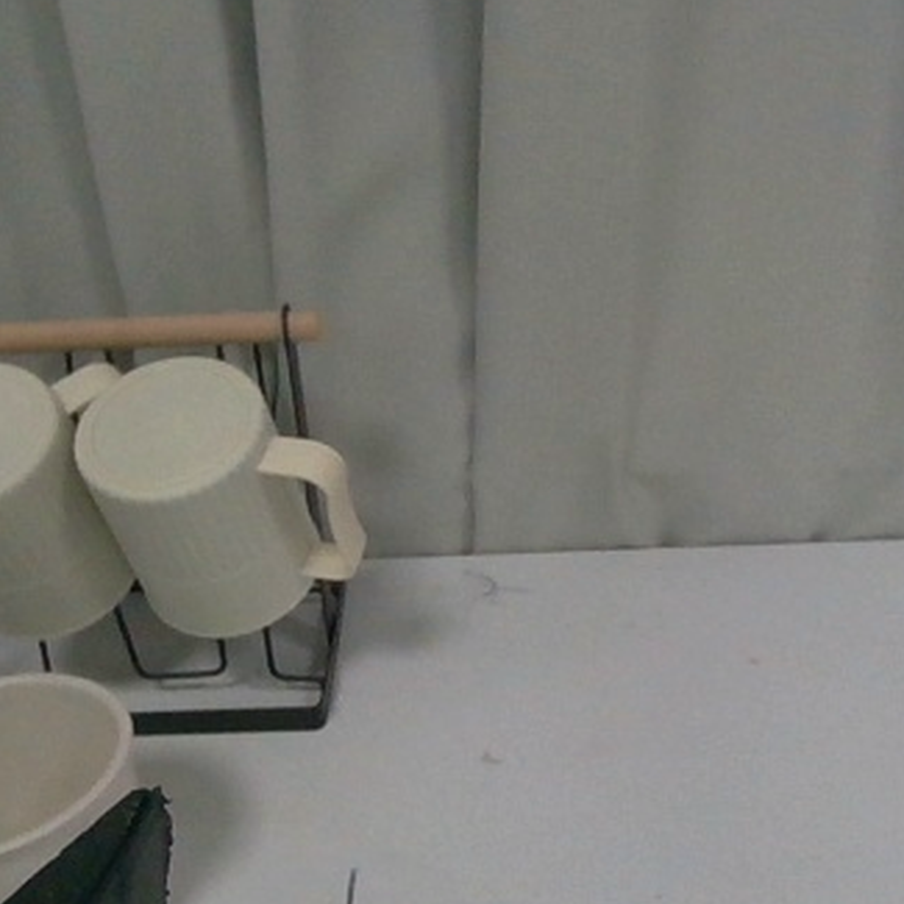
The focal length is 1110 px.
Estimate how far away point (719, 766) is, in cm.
48.2
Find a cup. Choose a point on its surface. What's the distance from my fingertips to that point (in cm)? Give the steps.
Where the fingertips would meet: at (572, 796), depth ≈ 10.0 cm
Cup: at (184, 463), depth ≈ 41.2 cm
Ahead = object depth - fingertip depth = 41.2 - 10.0 = 31.2 cm
Right of the fingertips ≈ -11.9 cm
Down from the fingertips ≈ -5.4 cm
Straight-line distance = sqrt(ahead^2 + right^2 + down^2) = sqrt(31.2^2 + (-11.9)^2 + (-5.4)^2) = 33.8 cm
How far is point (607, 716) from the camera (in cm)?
51.3
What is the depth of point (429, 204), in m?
0.50
